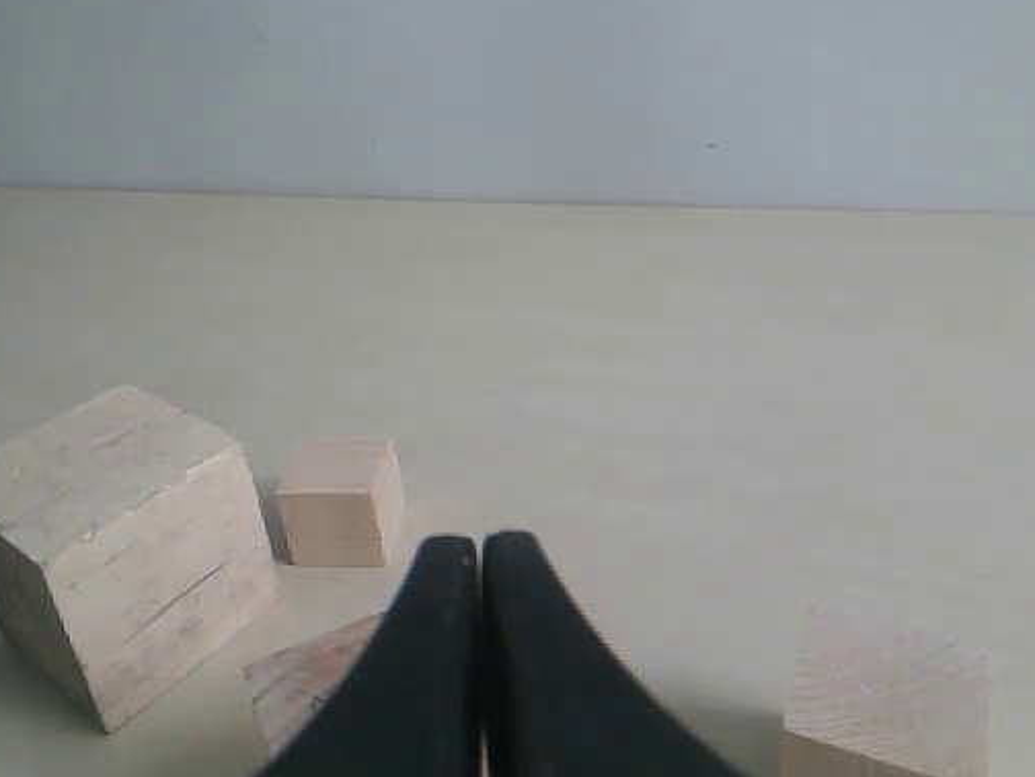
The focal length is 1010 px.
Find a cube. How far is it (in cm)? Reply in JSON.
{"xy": [111, 531], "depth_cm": 34.1}
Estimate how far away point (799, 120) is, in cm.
65.0
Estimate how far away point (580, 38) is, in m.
0.67
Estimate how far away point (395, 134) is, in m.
0.75
